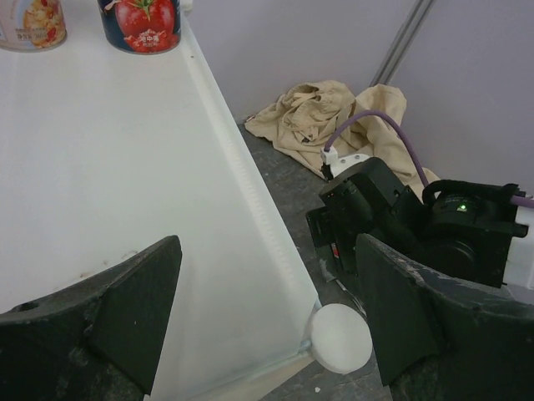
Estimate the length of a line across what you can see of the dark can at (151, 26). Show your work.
Actual span ≈ 6.8 cm
Edges: (103, 26), (180, 26)
Span in pixels = 180 - 103 = 77 px
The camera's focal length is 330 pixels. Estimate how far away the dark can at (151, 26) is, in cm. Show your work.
Depth = focal length × actual span / span in pixels = 330 × 6.8 / 77 = 29.1 cm
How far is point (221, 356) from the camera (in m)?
0.16
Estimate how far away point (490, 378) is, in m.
0.06
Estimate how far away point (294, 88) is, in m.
0.74
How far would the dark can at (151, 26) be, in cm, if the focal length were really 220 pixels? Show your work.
Depth = focal length × actual span / span in pixels = 220 × 6.8 / 77 = 19.4 cm
